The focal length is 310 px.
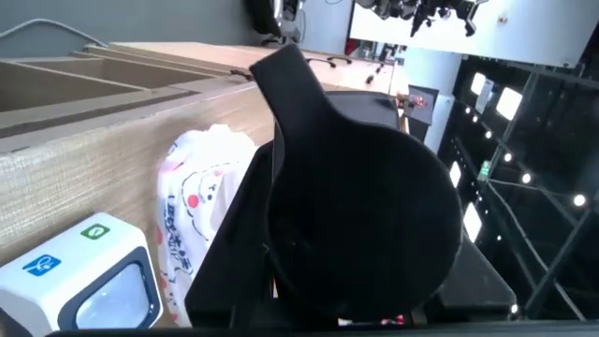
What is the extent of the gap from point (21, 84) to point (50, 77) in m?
0.103

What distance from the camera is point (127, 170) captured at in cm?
31.4

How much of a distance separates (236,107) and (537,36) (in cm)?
436.5

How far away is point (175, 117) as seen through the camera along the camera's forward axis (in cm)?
36.6

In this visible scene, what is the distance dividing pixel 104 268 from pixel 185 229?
0.335 ft

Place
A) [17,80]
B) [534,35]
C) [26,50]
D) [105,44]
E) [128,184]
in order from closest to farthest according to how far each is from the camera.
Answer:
1. [128,184]
2. [17,80]
3. [26,50]
4. [105,44]
5. [534,35]

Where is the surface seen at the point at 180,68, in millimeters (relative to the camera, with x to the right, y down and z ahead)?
(-343, -293, 887)

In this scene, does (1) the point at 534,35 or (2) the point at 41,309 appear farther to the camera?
(1) the point at 534,35

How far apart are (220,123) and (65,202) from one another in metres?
0.247

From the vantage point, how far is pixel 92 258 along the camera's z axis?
24.0cm

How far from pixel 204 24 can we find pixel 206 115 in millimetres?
1336

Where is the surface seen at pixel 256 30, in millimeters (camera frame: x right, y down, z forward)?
(-282, -945, 2072)

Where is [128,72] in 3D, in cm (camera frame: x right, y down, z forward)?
(-49.2, -28.2, 88.4)

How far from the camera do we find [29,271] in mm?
218

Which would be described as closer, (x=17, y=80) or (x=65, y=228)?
(x=65, y=228)

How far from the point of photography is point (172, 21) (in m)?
1.320

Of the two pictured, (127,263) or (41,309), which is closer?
(41,309)

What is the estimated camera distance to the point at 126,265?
26.3 cm

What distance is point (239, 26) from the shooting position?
6.134ft

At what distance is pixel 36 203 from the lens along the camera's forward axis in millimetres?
232

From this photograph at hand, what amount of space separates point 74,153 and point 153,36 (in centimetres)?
118.5

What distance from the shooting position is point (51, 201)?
24.3cm

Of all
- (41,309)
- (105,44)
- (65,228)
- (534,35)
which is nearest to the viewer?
(41,309)
